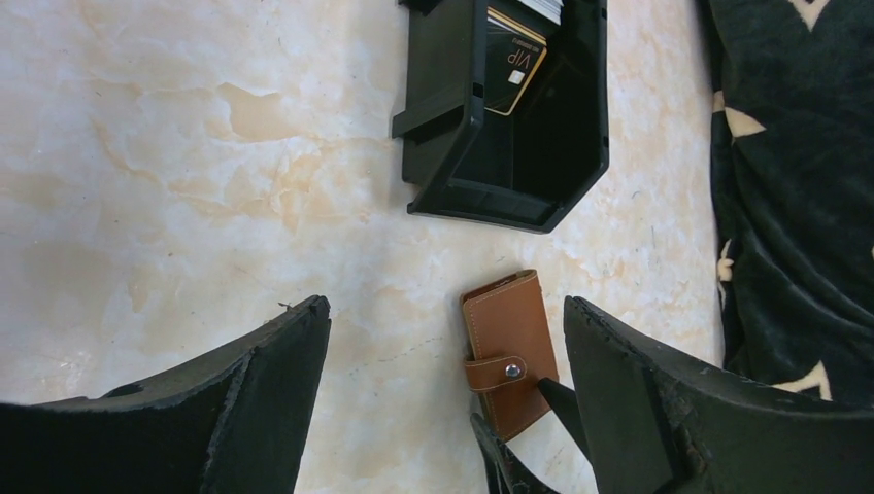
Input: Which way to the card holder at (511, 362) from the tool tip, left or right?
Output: right
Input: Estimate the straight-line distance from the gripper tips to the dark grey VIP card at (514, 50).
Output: 220 millimeters
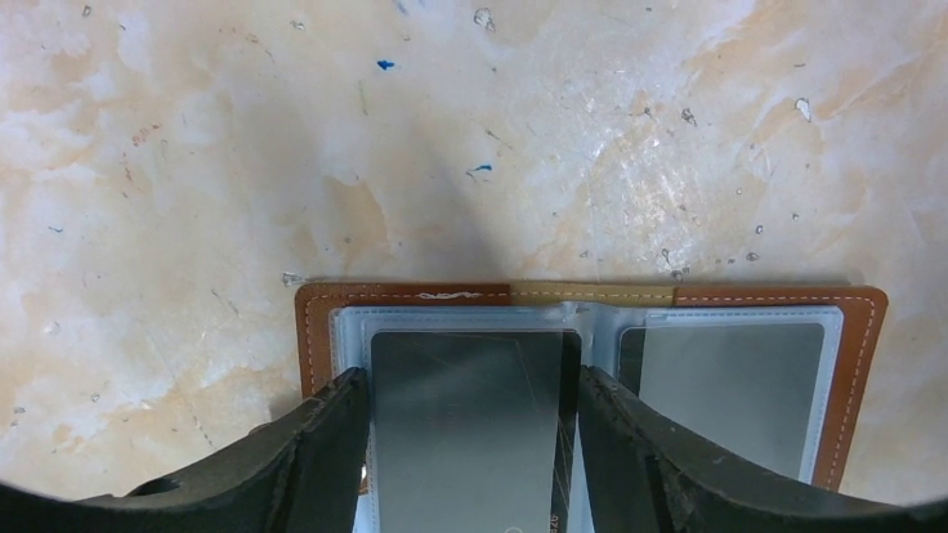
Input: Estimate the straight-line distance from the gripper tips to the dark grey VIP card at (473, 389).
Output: 3 millimeters
